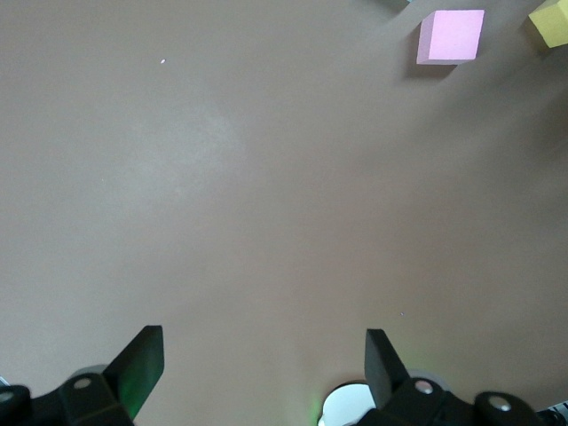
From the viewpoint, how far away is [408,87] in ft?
1.755

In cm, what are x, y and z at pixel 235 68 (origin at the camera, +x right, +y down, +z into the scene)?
(-8.1, -23.5, 54.3)

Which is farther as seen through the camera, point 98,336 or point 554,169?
point 98,336

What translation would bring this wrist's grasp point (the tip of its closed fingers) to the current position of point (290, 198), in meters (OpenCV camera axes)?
(0.017, -0.094, 0.439)

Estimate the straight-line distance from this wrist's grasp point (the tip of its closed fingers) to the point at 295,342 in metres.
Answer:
0.565

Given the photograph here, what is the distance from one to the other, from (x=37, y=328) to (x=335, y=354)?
63.3 centimetres

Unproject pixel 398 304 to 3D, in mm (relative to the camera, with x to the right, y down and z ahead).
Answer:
(212, 168, 653)

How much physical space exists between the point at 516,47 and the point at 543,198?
0.247 meters

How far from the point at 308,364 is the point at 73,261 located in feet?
1.687

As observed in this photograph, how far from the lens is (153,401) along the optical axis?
0.769 meters

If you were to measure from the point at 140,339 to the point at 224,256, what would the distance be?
513 millimetres

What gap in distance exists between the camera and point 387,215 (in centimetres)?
60.1

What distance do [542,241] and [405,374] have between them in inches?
24.81

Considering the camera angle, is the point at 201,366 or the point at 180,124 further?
the point at 201,366

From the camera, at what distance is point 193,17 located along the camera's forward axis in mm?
524

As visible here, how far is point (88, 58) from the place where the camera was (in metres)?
0.552

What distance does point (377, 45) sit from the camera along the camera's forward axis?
1.708ft

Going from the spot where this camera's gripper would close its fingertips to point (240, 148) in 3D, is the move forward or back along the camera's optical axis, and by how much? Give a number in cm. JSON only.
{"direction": "forward", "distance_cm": 41.7}

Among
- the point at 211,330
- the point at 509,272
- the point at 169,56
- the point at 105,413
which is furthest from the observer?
the point at 211,330

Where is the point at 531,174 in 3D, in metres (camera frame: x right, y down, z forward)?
(0.403, -0.070, 0.563)

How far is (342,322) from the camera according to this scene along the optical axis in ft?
2.210

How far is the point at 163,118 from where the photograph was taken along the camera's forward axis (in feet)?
1.885

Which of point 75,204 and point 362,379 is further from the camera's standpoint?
point 362,379

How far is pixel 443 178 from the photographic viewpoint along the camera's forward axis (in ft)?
1.885

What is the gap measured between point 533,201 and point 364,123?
0.319 metres

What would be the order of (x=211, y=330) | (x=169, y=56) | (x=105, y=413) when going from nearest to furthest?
(x=105, y=413), (x=169, y=56), (x=211, y=330)

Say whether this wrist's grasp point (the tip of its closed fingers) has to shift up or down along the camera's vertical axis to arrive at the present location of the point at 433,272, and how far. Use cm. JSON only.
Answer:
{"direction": "down", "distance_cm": 4.1}
